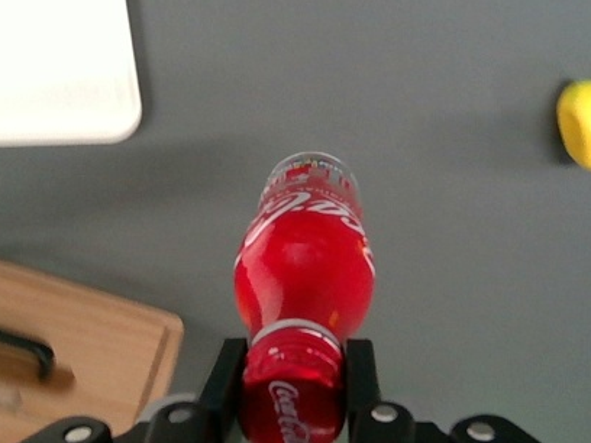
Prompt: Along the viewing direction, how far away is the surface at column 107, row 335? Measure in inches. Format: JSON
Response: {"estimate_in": 21.5}

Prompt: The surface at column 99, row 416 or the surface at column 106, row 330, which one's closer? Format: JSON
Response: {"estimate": "surface at column 99, row 416"}

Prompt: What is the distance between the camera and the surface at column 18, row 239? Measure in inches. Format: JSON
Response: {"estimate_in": 22.1}

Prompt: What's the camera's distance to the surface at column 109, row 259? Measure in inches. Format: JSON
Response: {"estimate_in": 22.6}

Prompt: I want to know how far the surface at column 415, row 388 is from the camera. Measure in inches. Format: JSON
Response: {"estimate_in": 26.3}

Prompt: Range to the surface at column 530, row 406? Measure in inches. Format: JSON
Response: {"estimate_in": 27.1}

